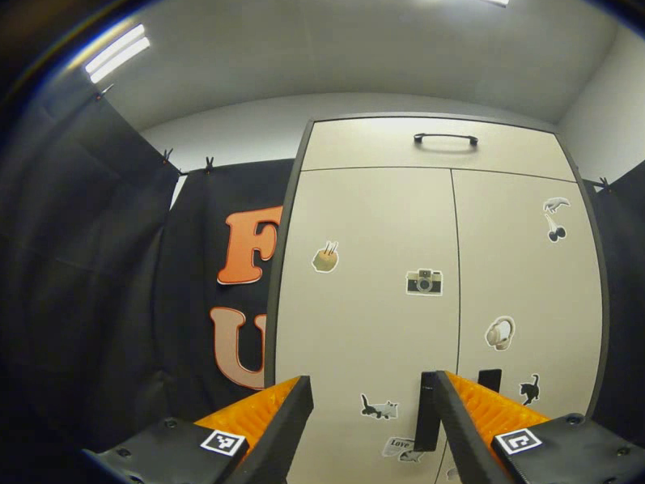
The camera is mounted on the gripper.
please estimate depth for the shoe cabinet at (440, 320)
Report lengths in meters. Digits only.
0.296
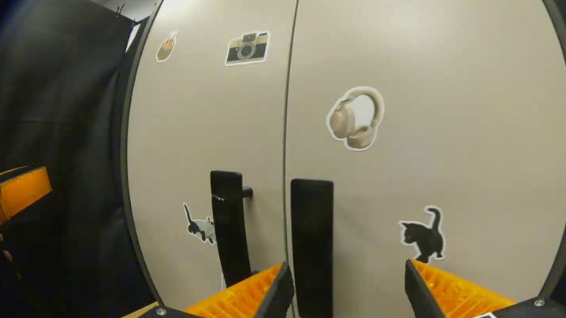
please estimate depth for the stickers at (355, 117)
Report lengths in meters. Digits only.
0.191
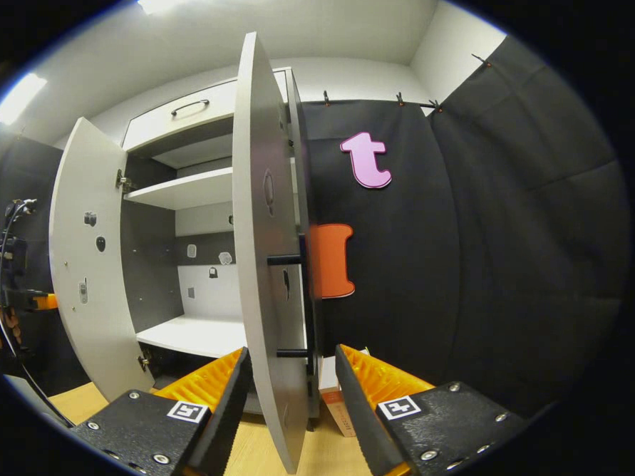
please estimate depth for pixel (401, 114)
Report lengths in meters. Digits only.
0.917
